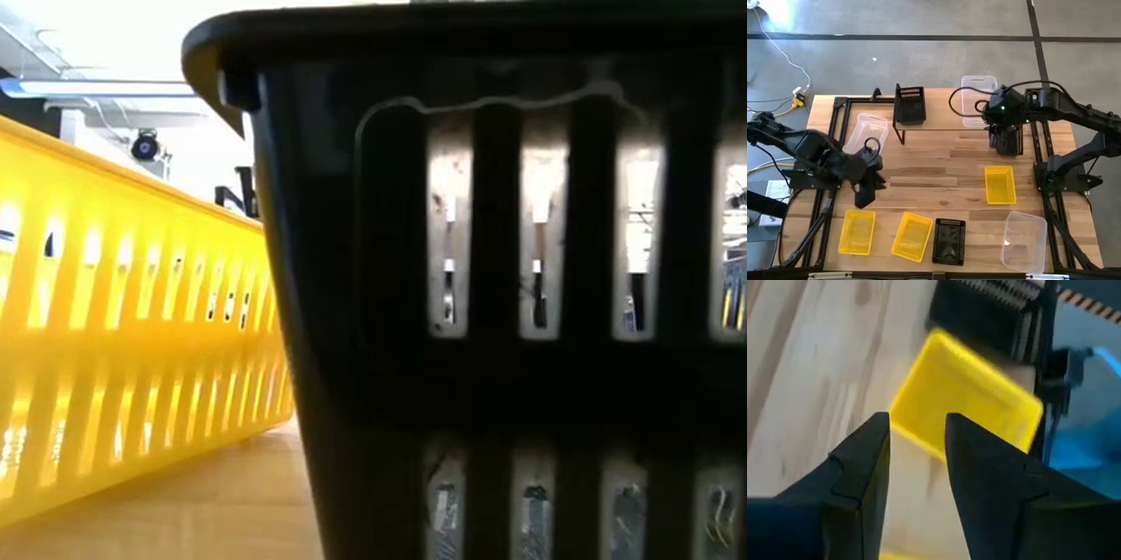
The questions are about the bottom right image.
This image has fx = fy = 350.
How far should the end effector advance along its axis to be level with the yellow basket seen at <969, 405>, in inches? 11.5 inches
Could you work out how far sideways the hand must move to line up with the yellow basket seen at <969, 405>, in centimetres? right 8.4 centimetres
